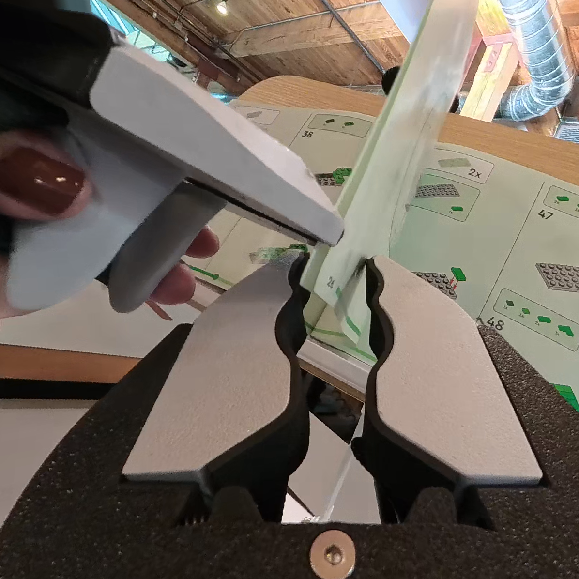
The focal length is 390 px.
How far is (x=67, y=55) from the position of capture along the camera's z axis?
7.5cm

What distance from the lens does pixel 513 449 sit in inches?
2.44

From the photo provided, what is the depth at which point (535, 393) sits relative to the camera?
0.071 metres

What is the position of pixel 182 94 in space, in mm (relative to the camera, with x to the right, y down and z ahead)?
(-19, -37, 78)

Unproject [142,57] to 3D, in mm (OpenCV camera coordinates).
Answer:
(-27, -43, 77)

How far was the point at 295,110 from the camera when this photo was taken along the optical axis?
1.127 feet

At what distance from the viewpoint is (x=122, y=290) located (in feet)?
0.389

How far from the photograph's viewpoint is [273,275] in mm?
113

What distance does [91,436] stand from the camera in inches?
2.87

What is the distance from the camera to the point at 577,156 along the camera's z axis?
0.253 meters

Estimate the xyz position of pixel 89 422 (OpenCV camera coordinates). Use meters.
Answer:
(-0.035, 0.024, 0.075)

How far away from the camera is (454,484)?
59 millimetres

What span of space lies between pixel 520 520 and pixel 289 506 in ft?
1.136
